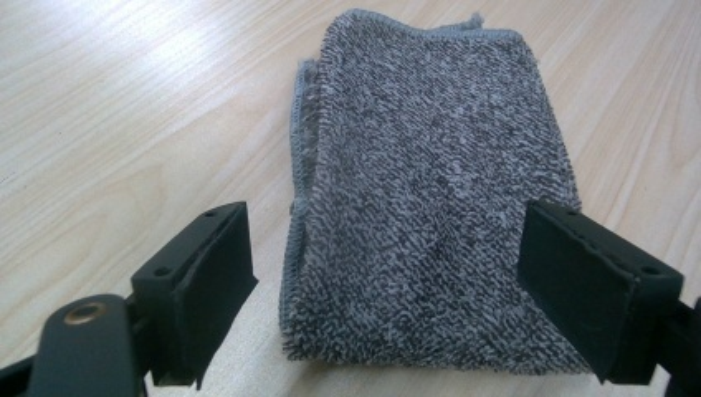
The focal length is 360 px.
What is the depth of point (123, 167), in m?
0.162
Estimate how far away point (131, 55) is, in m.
0.195
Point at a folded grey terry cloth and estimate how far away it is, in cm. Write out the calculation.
Location: (430, 205)
Opposite edges: (294, 185), (577, 197)
Span in pixels = √((577 - 294)² + (197 - 185)²) = 283 px
Actual span ≈ 10.4 cm
Depth = focal length × actual span / span in pixels = 360 × 10.4 / 283 = 13.2 cm
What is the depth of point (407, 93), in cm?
15.3
